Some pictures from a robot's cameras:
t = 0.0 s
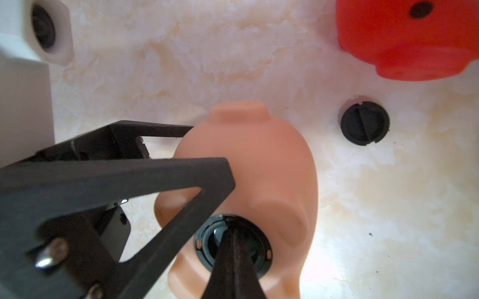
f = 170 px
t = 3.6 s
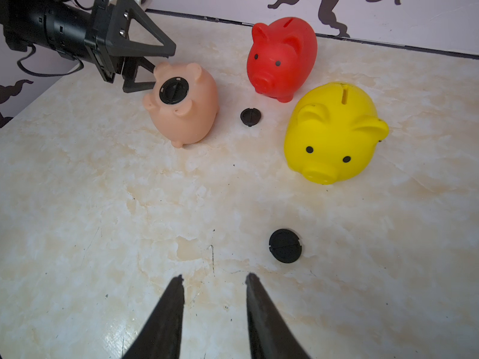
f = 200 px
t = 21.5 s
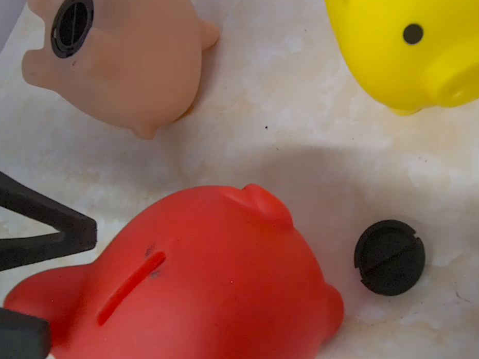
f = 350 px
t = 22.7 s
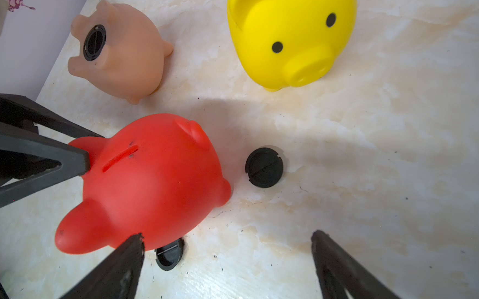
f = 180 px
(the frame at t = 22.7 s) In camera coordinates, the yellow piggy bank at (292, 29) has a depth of 127mm.
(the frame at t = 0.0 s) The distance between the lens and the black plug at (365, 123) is 147mm.
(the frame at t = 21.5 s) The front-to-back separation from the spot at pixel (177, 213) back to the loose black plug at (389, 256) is 25mm.
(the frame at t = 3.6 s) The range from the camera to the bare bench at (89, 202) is 305mm.
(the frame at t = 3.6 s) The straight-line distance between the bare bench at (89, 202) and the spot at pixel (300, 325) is 338mm.
